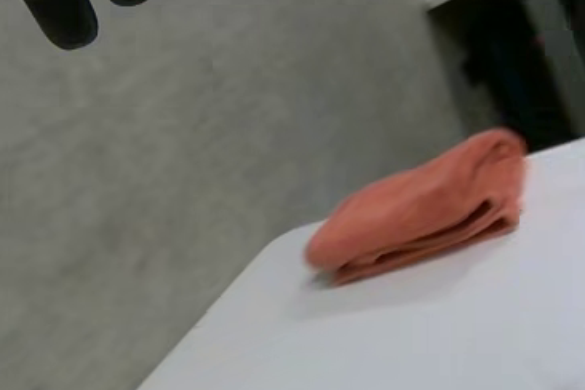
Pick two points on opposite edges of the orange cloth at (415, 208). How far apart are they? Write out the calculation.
Physical size ≈ 24.6 cm
Opposite edges: (305, 246), (525, 172)
Apparent size = sqrt((525 - 305)^2 + (246 - 172)^2) = 232 px
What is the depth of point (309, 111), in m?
1.154
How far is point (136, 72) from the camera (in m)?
0.849
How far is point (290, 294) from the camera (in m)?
0.731
